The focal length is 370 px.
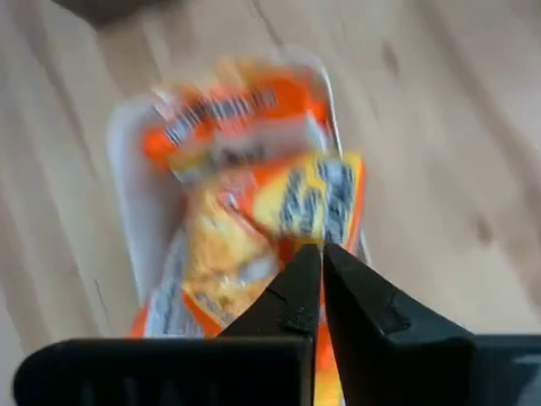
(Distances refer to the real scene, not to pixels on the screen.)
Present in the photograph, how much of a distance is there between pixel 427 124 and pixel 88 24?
11.81 inches

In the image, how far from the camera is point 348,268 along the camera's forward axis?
0.278 feet

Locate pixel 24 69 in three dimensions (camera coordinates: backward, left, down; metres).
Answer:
(-0.339, 0.221, -0.121)

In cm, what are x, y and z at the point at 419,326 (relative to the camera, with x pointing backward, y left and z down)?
(-5.9, -2.5, 2.0)

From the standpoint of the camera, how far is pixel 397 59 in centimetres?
26.6

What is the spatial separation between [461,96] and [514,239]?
107 millimetres

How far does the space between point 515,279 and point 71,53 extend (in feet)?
1.308

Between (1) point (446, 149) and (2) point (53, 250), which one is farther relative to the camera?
(2) point (53, 250)

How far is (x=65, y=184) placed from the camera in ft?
1.051

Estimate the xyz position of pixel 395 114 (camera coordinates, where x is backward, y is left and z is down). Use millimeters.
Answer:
(-264, -92, -65)

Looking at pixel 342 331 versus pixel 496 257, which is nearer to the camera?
pixel 342 331

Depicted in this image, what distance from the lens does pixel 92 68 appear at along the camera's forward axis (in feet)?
1.060

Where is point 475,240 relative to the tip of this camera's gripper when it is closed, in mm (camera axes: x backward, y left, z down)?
(-137, -126, 8)

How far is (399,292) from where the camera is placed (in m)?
0.072

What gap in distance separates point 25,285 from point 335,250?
1.062ft

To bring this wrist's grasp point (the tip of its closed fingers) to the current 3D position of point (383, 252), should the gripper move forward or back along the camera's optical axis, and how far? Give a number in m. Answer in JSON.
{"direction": "forward", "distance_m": 0.150}

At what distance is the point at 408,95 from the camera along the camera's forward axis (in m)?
0.263

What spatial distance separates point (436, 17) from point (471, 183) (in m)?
0.126

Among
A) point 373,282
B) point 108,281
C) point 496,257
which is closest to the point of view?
point 373,282

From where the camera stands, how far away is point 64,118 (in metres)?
0.326

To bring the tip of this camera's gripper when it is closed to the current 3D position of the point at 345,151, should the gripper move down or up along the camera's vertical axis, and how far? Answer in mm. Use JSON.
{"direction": "up", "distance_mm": 56}

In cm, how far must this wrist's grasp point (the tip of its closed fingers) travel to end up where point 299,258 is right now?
1.9

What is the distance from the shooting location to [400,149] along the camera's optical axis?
0.261m

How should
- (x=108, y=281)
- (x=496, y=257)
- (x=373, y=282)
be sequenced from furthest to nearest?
(x=108, y=281), (x=496, y=257), (x=373, y=282)

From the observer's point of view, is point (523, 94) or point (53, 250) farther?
point (53, 250)

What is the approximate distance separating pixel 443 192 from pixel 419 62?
9.7cm

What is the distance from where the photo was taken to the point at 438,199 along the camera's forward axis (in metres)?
0.253
